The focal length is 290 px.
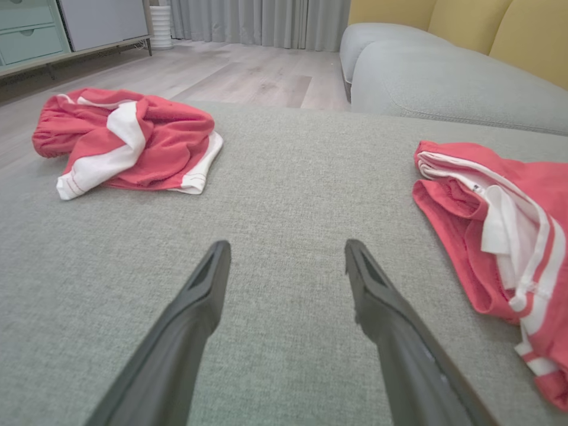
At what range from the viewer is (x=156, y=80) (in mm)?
1939

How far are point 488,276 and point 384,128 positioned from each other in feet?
0.760

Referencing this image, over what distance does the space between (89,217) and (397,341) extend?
0.703ft

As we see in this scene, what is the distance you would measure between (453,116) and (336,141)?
39.6 cm

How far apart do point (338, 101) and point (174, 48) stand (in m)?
2.170

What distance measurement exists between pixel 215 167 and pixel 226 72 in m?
2.206

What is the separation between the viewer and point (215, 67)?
2.297 m

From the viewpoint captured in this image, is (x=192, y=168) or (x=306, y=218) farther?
(x=192, y=168)

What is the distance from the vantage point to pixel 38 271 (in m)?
0.166

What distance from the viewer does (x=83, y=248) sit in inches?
7.08

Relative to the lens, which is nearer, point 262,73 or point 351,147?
point 351,147

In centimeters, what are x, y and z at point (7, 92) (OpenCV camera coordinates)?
(-158.2, -69.7, 162.1)

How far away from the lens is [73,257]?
0.571ft

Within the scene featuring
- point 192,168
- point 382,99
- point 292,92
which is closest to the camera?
point 192,168

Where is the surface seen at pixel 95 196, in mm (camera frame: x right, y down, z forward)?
(-144, -13, 220)

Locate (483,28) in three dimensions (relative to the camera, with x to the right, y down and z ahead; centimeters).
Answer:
(97.5, -90.6, 139.7)

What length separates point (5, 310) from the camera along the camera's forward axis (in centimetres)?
14.7

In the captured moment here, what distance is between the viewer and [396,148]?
0.292 metres

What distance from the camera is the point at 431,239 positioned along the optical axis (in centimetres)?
18.8

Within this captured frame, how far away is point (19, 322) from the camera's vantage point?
14.2 cm

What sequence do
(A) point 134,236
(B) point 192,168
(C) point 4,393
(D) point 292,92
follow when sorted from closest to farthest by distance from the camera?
1. (C) point 4,393
2. (A) point 134,236
3. (B) point 192,168
4. (D) point 292,92

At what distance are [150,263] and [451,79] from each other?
78.3cm

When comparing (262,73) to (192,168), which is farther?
(262,73)
